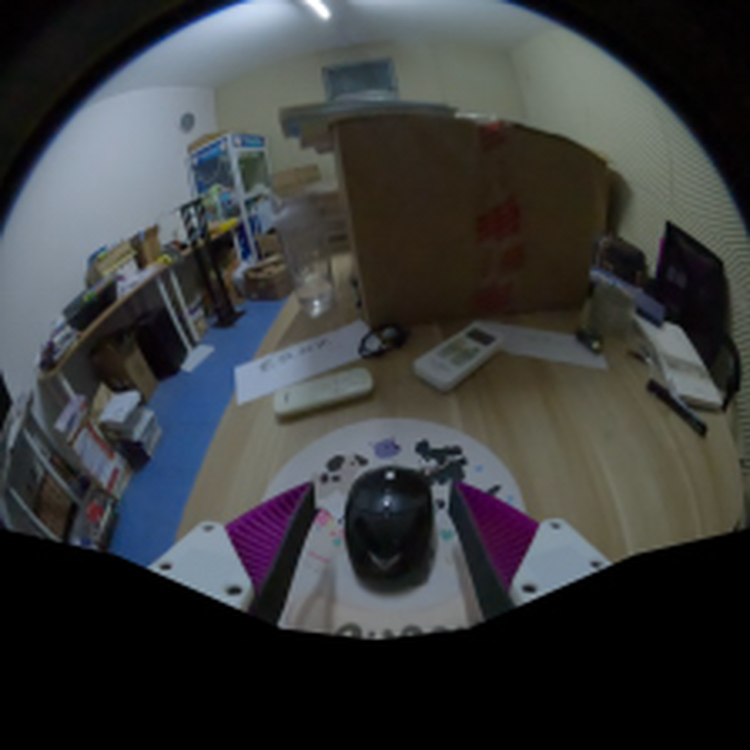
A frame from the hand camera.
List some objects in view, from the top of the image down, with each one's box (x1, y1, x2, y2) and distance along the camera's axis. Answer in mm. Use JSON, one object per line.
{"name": "cardboard box", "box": [335, 114, 609, 328], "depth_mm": 340}
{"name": "cardboard box", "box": [271, 164, 321, 198], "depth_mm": 2591}
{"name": "cardboard box", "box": [131, 224, 164, 268], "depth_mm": 1588}
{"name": "cardboard box", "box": [254, 231, 281, 258], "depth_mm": 2634}
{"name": "cardboard box", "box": [244, 258, 291, 301], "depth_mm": 2288}
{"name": "white remote control", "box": [412, 321, 502, 392], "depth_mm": 357}
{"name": "white paper sheet", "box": [234, 321, 368, 405], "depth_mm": 403}
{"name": "white paper sheet", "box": [492, 325, 609, 368], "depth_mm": 384}
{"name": "white remote control", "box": [275, 368, 372, 415], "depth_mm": 345}
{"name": "black computer mouse", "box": [345, 465, 435, 589], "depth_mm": 168}

